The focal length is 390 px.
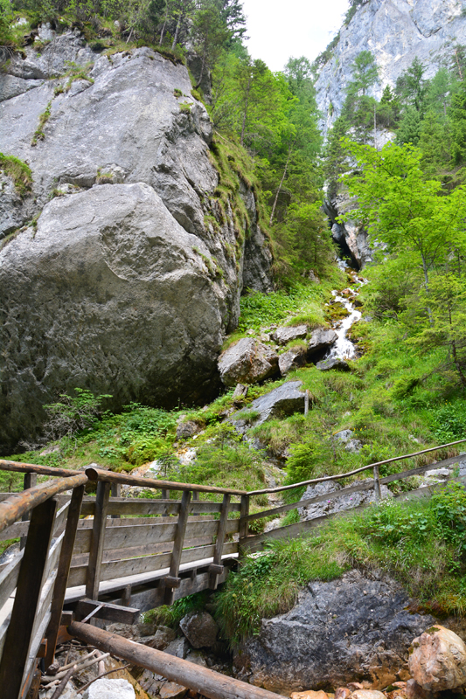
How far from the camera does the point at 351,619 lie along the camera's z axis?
512 centimetres

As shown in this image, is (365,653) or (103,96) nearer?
(365,653)

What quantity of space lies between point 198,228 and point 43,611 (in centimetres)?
1349

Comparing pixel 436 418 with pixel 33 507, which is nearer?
pixel 33 507

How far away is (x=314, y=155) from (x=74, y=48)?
59.0 ft

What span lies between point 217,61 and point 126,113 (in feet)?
28.1

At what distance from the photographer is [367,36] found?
5794 cm

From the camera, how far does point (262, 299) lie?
61.9ft

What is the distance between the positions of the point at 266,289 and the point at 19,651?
19.2 m

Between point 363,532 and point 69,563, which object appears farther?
point 363,532

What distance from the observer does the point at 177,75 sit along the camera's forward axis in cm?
1630

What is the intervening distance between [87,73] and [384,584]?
65.2 feet

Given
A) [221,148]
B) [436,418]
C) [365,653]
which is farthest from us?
[221,148]

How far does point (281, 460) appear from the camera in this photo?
33.1 ft

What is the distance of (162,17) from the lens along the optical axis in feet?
53.6

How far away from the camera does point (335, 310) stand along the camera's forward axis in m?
19.5

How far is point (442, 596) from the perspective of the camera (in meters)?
5.07

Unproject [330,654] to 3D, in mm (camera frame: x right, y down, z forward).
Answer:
(1233, 3847, 4922)

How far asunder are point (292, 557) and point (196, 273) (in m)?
9.20

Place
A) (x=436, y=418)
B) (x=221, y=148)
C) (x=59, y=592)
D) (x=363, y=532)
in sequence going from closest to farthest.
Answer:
(x=59, y=592)
(x=363, y=532)
(x=436, y=418)
(x=221, y=148)

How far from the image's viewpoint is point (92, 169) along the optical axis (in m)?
13.5

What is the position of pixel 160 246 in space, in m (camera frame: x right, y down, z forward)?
(-2.28, -3.23, 12.28)

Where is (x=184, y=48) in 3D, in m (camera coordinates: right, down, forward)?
(-2.23, -13.70, 17.78)
